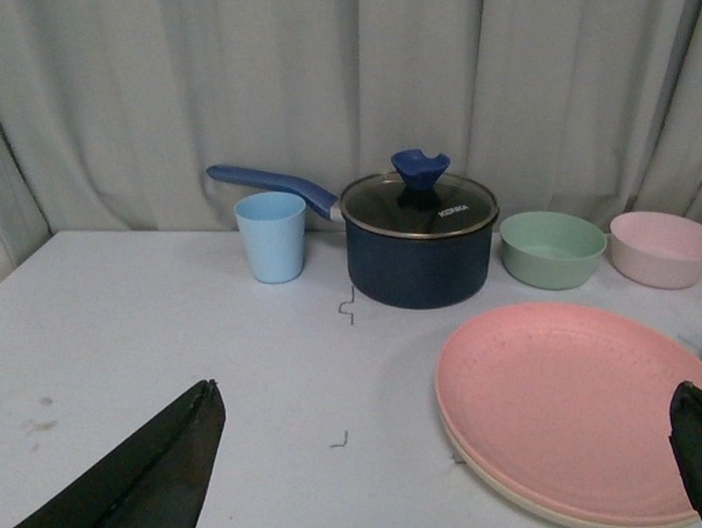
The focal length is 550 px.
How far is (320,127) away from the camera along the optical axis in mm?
629

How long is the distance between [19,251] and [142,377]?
0.302 metres

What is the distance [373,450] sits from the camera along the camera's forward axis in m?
0.413

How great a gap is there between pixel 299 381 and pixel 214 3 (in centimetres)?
38.3

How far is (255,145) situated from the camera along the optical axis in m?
0.640

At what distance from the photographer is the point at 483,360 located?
472 mm

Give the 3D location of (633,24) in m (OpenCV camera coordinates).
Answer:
(0.296, -0.251, 0.557)

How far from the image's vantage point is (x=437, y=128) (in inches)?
24.46

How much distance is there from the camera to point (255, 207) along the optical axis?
2.036 ft

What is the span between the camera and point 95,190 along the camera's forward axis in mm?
699

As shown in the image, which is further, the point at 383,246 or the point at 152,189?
the point at 152,189

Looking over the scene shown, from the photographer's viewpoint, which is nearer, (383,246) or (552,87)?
(383,246)

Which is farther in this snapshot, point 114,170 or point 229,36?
point 114,170

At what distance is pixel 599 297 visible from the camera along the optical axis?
0.584 metres

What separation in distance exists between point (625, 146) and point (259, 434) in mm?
517

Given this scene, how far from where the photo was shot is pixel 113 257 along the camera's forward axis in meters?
0.683

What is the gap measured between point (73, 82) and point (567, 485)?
2.048ft

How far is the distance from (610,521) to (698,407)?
0.292m

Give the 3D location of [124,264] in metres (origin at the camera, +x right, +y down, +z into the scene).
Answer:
(-0.268, 0.000, 0.669)

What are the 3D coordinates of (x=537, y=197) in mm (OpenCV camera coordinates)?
(232, -82, 670)

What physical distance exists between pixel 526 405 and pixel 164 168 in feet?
1.600

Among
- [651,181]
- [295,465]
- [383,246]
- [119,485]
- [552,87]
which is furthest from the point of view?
[651,181]

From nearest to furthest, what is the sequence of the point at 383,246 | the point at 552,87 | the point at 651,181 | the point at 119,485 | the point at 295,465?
1. the point at 119,485
2. the point at 295,465
3. the point at 383,246
4. the point at 552,87
5. the point at 651,181
